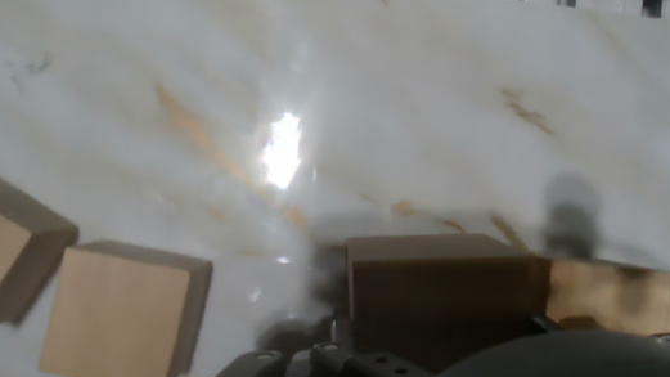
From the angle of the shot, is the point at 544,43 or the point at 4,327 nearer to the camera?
the point at 4,327

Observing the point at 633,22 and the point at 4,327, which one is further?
the point at 633,22

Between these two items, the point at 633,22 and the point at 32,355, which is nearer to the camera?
the point at 32,355

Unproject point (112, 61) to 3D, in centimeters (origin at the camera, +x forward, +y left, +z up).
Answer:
(27.5, 10.5, 6.0)

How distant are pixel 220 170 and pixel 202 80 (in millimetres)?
44

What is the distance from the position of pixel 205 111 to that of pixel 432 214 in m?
0.120

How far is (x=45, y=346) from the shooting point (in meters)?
0.223

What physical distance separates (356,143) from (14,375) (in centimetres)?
19.1

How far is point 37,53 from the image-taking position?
273 millimetres

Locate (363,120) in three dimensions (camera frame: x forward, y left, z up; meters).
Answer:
(0.282, -0.014, 0.033)

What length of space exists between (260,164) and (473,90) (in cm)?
11.0

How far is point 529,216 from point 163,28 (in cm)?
19.8

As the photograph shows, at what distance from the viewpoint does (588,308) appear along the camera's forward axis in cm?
22.5

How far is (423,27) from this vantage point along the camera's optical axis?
0.936 feet

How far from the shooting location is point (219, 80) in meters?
0.278

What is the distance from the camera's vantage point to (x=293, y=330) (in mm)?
277

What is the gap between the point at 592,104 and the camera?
0.289m

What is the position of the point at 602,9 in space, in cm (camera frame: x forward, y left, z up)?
(29.2, -13.3, 8.9)

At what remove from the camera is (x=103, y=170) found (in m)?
0.274

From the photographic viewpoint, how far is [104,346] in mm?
224

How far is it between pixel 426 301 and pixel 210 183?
0.451 feet
